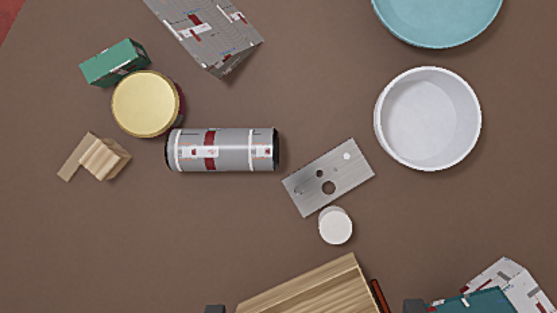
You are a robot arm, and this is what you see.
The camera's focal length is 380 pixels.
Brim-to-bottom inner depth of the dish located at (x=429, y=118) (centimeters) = 5.0
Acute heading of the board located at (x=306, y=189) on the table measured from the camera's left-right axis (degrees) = 31
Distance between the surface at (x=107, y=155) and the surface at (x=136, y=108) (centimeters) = 6.8
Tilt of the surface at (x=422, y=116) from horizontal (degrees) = 0
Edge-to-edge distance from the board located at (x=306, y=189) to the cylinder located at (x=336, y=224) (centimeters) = 0.6
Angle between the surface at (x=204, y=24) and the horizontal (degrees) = 48
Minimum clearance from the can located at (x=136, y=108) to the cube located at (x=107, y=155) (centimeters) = 2.7
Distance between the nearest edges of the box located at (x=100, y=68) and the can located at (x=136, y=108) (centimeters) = 0.9
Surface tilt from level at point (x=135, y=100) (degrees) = 0
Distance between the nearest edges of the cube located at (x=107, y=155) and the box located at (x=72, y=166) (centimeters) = 0.7
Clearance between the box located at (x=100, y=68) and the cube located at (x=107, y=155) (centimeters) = 6.7
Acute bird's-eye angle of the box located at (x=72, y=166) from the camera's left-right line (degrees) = 54
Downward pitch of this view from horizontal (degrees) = 85
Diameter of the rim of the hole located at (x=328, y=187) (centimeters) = 1.8
